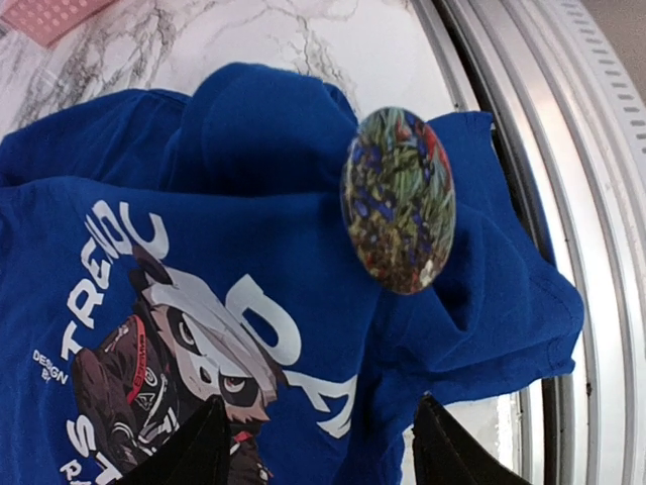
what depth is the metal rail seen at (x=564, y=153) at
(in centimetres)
17.0 centimetres.
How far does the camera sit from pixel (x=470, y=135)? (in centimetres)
15.6 centimetres.
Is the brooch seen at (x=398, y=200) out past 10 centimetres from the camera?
No.
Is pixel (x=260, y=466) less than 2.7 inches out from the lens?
No.
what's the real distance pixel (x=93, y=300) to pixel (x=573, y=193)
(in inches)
11.5 inches.
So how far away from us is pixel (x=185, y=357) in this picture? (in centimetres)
14.6 centimetres.
